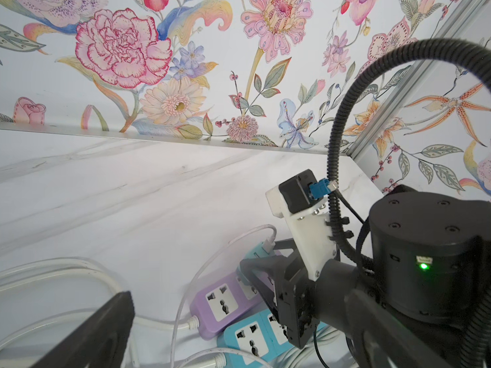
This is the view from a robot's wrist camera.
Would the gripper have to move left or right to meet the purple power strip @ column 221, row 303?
Left, as far as I can tell.
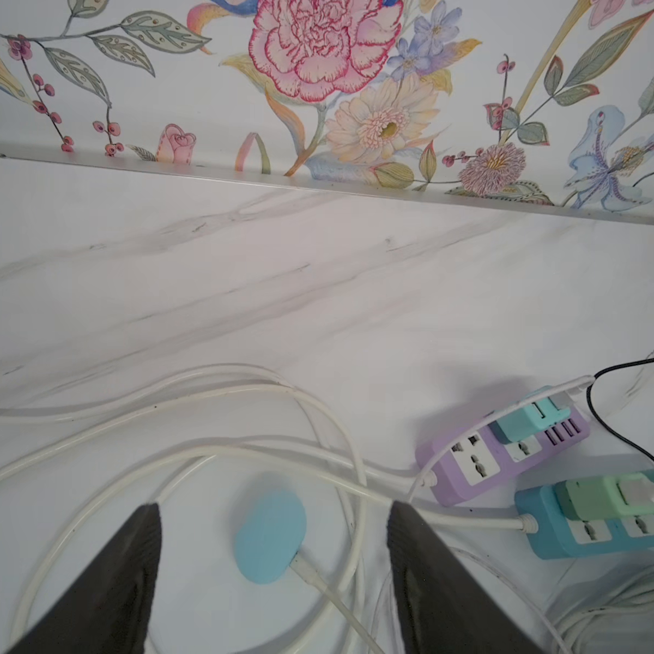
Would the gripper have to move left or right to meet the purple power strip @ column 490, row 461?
Right, as far as I can tell.
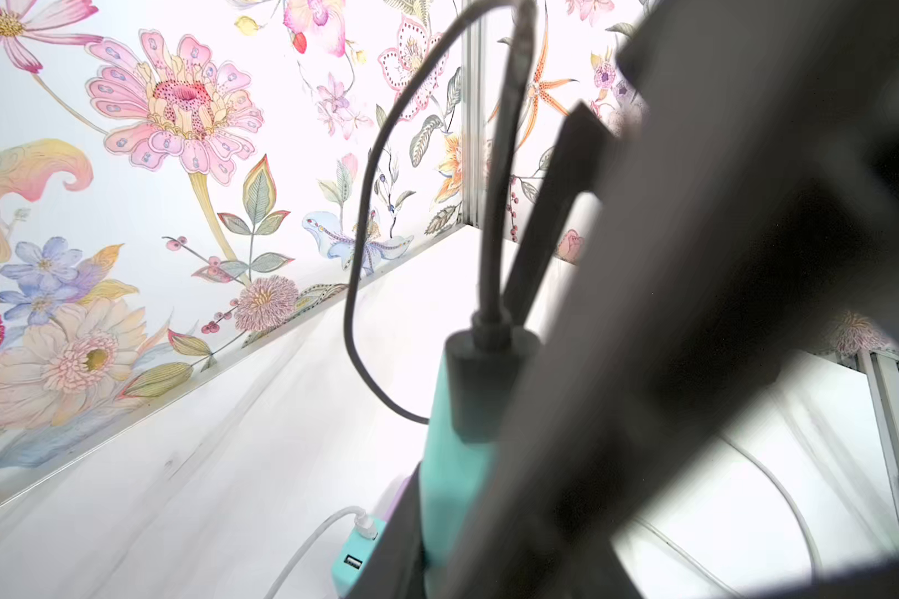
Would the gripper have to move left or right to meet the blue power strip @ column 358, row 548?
Left, as far as I can tell.
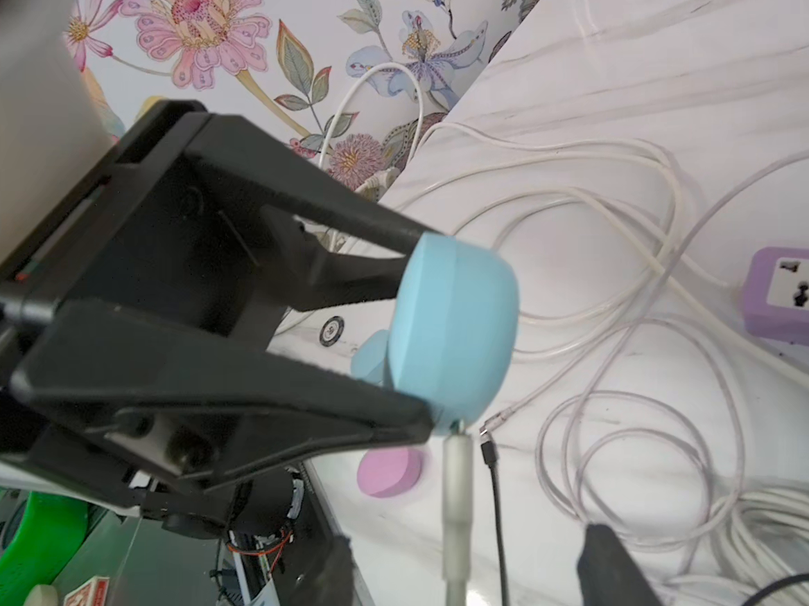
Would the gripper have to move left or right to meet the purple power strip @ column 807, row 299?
Right, as far as I can tell.
